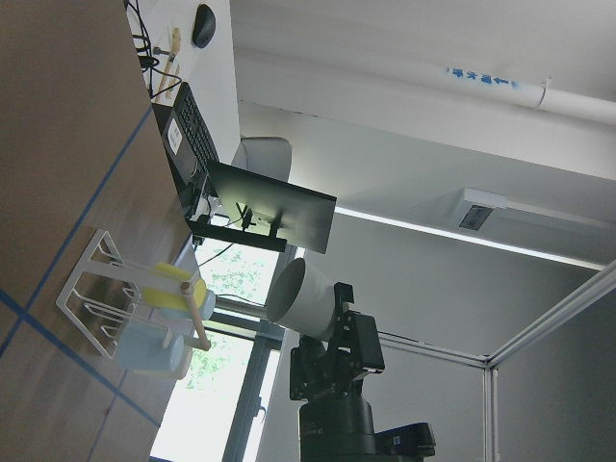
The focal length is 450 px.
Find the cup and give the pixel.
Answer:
(296, 292)

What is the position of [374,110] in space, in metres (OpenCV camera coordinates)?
(0.359, -0.666, 2.415)

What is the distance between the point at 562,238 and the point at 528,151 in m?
0.74

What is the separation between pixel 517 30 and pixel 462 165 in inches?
32.22

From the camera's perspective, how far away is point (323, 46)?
2447mm

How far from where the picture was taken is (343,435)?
0.43m

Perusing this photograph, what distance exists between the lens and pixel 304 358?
50.9 cm

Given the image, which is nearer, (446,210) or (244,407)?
(244,407)

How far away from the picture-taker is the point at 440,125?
93.97 inches

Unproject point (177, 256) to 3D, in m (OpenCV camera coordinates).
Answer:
(-0.315, 0.055, 1.079)

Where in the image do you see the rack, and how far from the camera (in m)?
(91,290), 0.713 m

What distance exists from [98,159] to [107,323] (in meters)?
0.30

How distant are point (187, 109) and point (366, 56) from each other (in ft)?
5.07

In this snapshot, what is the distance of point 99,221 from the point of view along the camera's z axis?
694mm

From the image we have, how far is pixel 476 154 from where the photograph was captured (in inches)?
92.27

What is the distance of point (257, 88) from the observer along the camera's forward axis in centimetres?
243.0

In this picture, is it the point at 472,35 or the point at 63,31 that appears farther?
the point at 472,35

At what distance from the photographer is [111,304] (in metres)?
0.79
